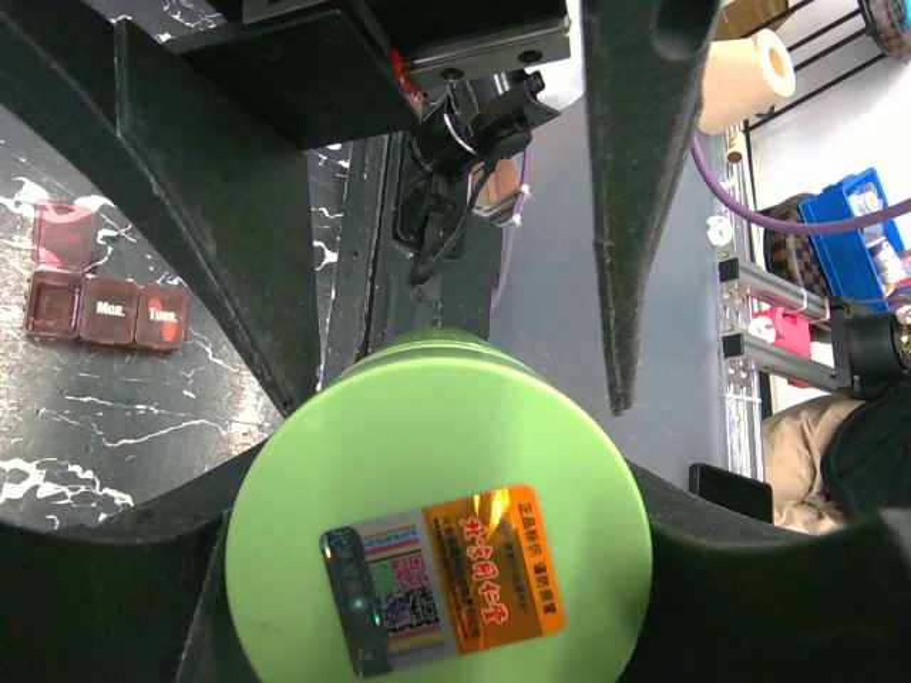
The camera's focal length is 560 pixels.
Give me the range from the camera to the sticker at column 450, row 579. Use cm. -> About 6.3 cm.
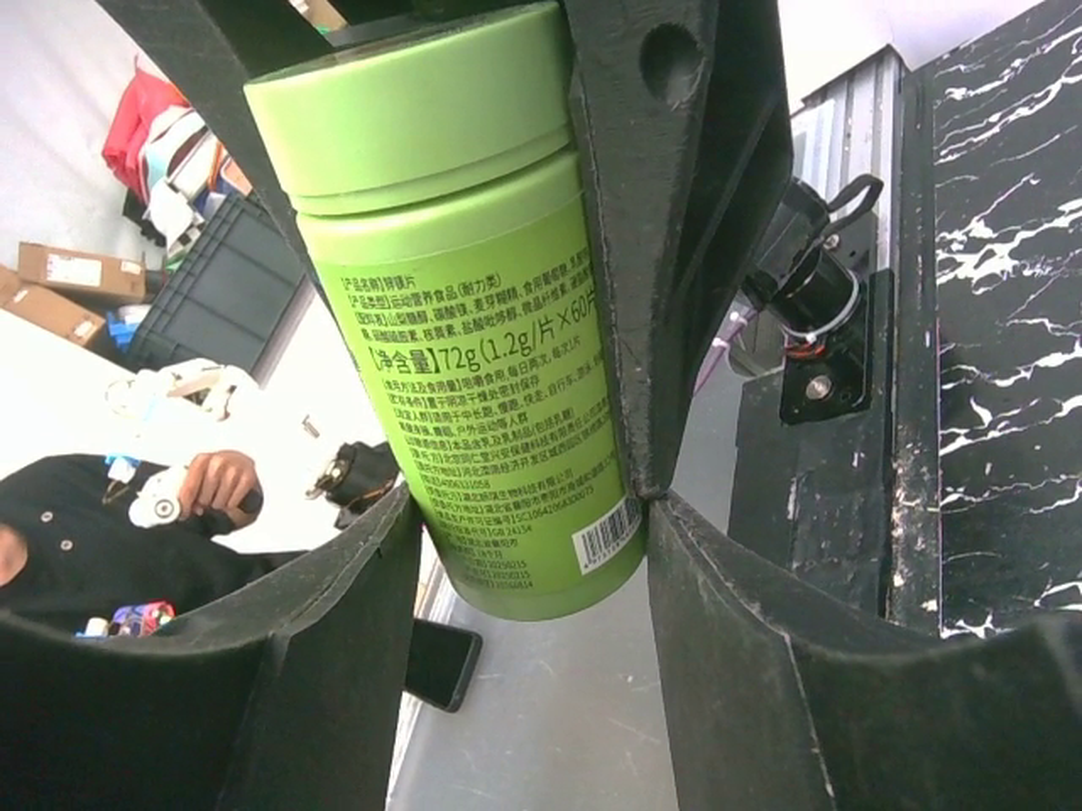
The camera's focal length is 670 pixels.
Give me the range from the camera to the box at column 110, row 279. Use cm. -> About 206.9 cm.
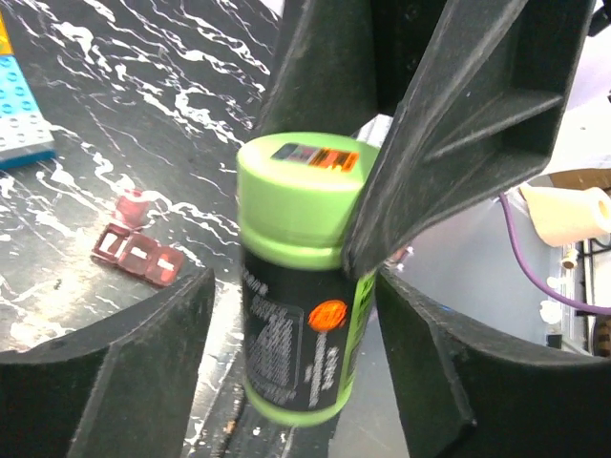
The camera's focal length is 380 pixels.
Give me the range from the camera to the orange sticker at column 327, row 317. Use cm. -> About 11.7 cm.
